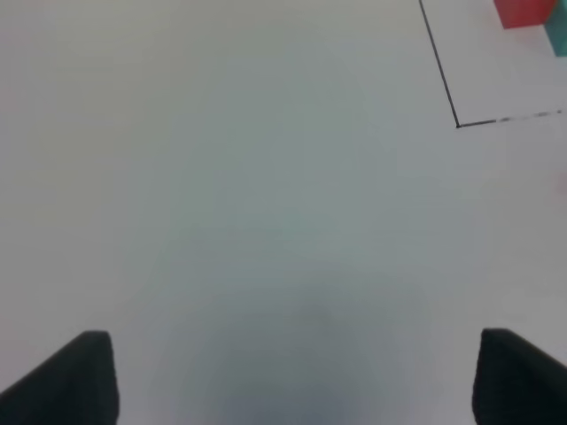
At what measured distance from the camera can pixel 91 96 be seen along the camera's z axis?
53.7 centimetres

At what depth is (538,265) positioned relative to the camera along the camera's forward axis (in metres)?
0.44

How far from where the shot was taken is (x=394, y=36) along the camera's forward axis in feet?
1.75

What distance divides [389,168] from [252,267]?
0.15 metres

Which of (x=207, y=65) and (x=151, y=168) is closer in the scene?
(x=151, y=168)

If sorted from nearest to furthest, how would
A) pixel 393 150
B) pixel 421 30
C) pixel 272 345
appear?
pixel 272 345 → pixel 393 150 → pixel 421 30

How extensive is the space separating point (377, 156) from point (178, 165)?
0.18 m

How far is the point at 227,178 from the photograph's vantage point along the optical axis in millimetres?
492

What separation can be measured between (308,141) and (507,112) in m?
0.18

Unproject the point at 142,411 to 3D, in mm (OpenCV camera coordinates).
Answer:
(-108, 156, 420)

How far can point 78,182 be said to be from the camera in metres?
0.50

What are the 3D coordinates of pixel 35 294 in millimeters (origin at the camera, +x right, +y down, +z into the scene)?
(-210, 72, 463)

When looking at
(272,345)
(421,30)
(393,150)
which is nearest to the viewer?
(272,345)

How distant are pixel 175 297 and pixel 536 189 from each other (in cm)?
32.0

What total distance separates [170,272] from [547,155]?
343 mm

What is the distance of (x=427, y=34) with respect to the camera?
533 mm

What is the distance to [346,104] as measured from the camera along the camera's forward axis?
51.1 centimetres

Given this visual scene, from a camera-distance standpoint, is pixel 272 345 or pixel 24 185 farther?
pixel 24 185

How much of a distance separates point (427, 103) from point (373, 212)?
121mm

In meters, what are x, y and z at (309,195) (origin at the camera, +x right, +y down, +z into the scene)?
(0.024, -0.013, 0.479)

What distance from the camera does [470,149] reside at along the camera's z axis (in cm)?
48.4

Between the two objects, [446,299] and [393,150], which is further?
[393,150]

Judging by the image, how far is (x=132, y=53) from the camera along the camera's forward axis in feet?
1.81
